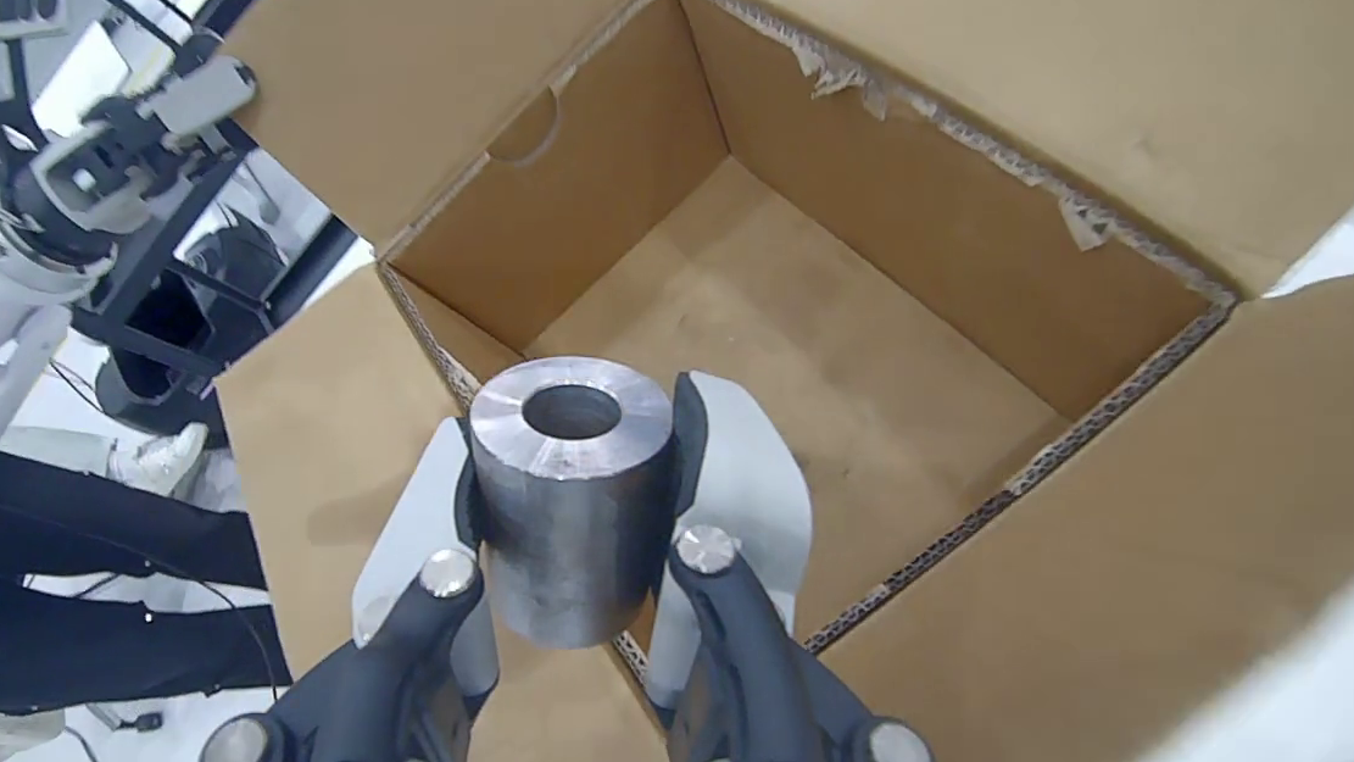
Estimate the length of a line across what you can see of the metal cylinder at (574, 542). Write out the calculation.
Physical span ≈ 5.6 cm
Edge pixels: (569, 357), (577, 646)
Apparent span = sqrt((577 - 569)^2 + (646 - 357)^2) = 289 px
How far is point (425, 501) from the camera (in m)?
0.102
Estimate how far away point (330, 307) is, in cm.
34.6
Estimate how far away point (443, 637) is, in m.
0.079
